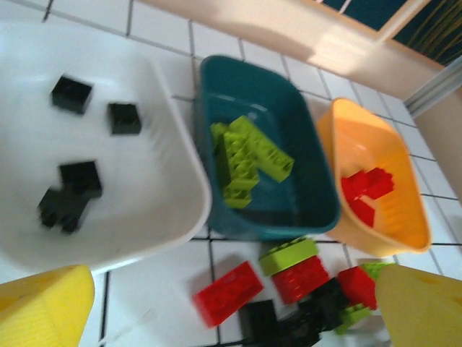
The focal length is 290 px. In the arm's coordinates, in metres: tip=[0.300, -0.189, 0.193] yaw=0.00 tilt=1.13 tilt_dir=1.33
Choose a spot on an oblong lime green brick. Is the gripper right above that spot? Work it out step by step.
Oblong lime green brick: pixel (286, 256)
Where the gripper would land: (126, 334)
Gap right in the image ~ 0.142 m
Gap up in the image ~ 0.077 m
Image right, in the arm's axes = (cos(yaw), sin(yaw)) = (cos(0.00), sin(0.00)) = (1.000, 0.000)
Image up, in the arm's axes = (-sin(yaw), cos(yaw)) = (0.000, 1.000)
Move = gap right * image right + gap up * image up = 0.142 * (1.000, 0.000) + 0.077 * (0.000, 1.000) = (0.142, 0.077) m
New position = tip + move = (0.300, -0.189) + (0.142, 0.077) = (0.442, -0.112) m
Length of the move = sqrt(0.142**2 + 0.077**2) = 0.162 m
Lined up (within 0.02 m)? 0.162 >= 0.02, so no
